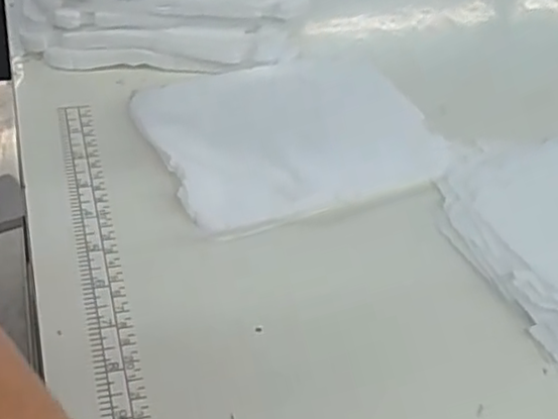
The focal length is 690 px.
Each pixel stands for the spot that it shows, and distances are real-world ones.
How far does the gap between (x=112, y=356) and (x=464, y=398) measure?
17.8 cm

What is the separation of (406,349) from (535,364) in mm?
69

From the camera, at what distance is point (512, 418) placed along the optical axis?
369 millimetres

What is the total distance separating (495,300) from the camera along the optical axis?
415 millimetres

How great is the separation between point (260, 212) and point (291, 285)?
52 millimetres

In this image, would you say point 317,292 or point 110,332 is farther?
point 317,292

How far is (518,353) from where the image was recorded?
39.6 cm

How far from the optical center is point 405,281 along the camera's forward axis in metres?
0.415

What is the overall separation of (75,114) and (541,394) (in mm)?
321

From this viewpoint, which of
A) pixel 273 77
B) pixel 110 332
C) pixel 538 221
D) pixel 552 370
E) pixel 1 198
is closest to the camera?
pixel 110 332

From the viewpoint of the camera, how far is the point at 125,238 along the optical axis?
0.398 metres

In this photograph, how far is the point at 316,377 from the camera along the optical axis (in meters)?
0.362

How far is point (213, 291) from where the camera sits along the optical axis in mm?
386

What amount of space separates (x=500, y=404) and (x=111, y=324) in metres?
0.200

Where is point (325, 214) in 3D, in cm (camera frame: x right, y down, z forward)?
(2.7, 0.3, 44.0)

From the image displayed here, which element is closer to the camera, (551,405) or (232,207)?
(551,405)

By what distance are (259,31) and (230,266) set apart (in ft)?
0.637

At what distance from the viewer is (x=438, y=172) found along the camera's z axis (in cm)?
48.0

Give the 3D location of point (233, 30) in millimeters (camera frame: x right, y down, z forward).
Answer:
(-34, -130, 497)

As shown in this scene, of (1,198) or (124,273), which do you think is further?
(1,198)

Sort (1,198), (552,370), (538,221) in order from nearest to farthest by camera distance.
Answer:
(552,370) → (538,221) → (1,198)

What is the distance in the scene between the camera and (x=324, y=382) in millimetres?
361

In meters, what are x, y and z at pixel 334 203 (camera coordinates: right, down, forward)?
(0.033, -0.004, 0.448)
